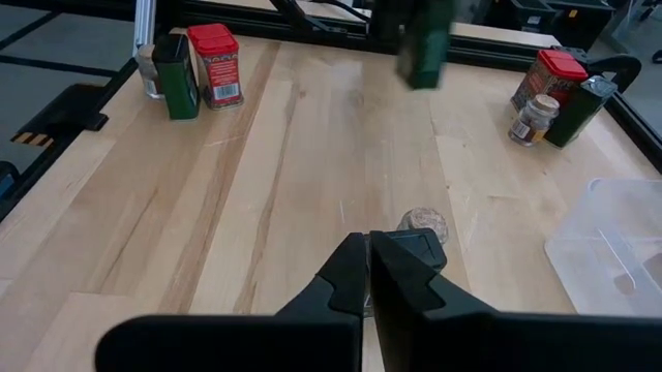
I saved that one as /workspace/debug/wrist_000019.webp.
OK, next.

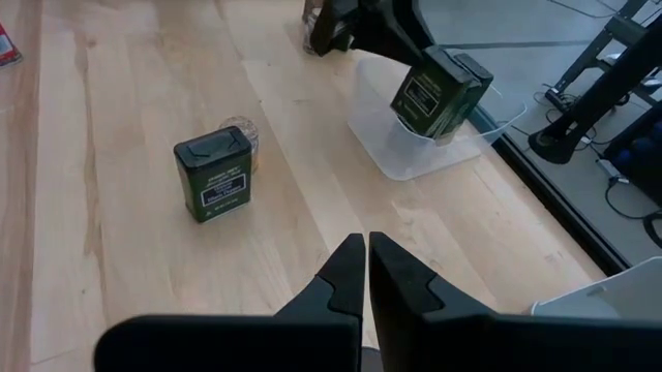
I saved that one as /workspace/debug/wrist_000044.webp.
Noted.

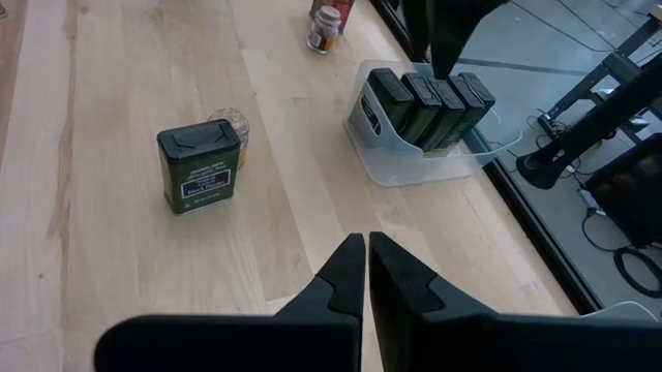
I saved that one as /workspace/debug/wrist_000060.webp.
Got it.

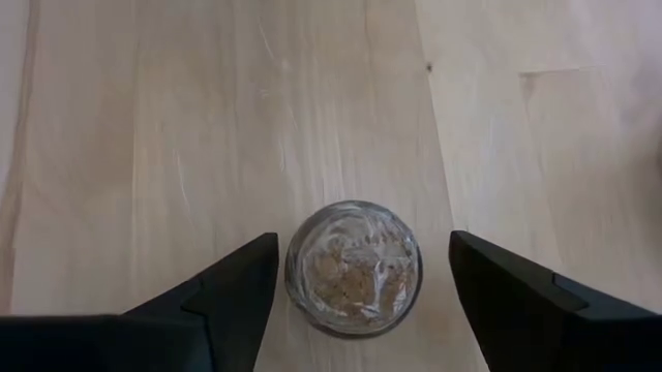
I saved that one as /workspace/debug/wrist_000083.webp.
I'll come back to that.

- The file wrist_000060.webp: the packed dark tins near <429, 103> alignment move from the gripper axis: 10 centimetres right; 1 centimetre up
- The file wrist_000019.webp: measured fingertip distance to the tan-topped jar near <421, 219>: 17 centimetres
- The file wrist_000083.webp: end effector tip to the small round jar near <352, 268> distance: 2 centimetres
